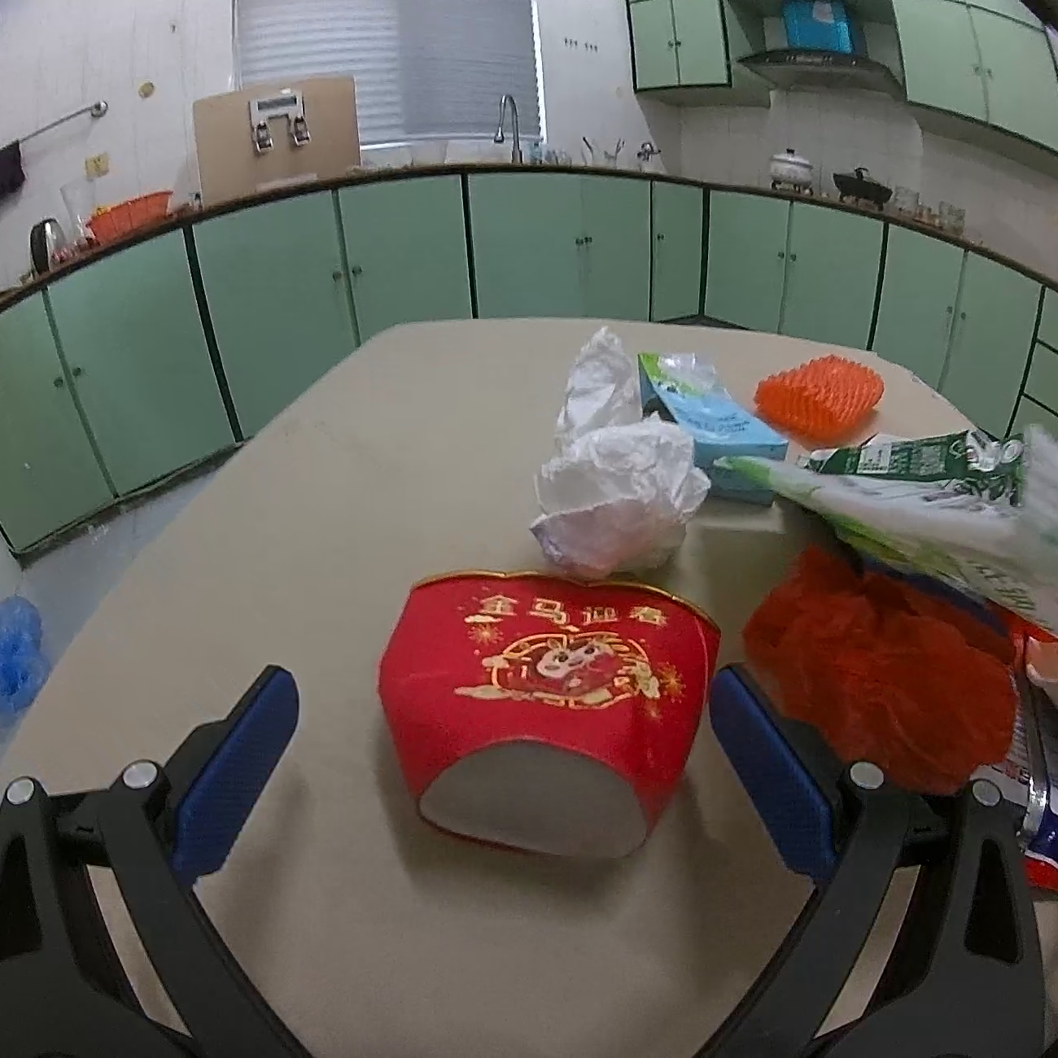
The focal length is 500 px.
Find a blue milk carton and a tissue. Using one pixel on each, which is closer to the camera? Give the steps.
Blue milk carton: at (675, 391), depth ≈ 25.3 cm
Tissue: at (622, 490), depth ≈ 13.4 cm
Comparison: 13.4 < 25.3
Closer: tissue
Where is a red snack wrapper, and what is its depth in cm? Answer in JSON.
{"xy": [544, 703], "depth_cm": 9.9}
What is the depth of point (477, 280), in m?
1.525
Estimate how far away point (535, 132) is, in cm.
178.4
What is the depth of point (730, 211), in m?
1.834
